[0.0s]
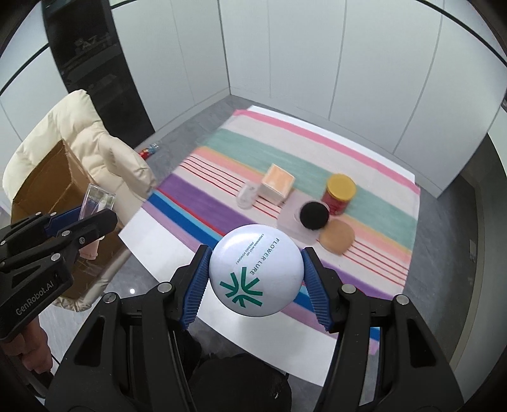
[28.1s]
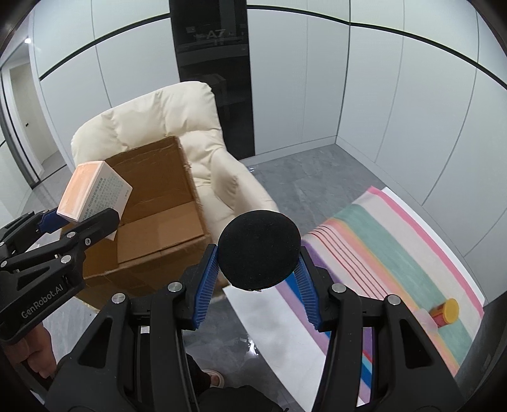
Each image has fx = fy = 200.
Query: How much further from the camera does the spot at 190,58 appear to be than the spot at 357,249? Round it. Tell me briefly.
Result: By about 34 cm.
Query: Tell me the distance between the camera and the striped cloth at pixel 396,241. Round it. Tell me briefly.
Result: Estimated at 37 cm.
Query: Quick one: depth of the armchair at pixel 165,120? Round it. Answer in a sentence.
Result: The camera is 53 cm from the armchair at pixel 165,120.
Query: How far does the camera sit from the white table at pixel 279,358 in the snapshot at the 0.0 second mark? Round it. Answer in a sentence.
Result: The white table at pixel 279,358 in the snapshot at the 0.0 second mark sits about 23 cm away.
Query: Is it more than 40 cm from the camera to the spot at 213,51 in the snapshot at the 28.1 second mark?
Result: yes
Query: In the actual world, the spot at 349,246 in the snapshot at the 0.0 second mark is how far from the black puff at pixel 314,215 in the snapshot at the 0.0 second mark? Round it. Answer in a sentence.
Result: That's roughly 9 cm.
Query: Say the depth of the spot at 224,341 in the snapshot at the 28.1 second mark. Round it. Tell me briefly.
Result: Looks like 60 cm.
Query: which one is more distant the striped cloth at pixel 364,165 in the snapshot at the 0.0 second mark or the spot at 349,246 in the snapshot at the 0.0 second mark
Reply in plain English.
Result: The striped cloth at pixel 364,165 in the snapshot at the 0.0 second mark.
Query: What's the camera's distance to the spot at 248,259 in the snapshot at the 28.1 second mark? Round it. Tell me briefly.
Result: Maybe 11 cm.
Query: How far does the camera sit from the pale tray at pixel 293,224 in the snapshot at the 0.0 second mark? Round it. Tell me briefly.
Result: Around 33 cm.
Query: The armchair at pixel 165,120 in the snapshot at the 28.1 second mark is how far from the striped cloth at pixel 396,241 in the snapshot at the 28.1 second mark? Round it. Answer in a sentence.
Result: The distance is about 74 cm.
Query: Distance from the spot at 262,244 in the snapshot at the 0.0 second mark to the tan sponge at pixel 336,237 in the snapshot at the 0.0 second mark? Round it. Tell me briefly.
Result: Around 25 cm, point to point.
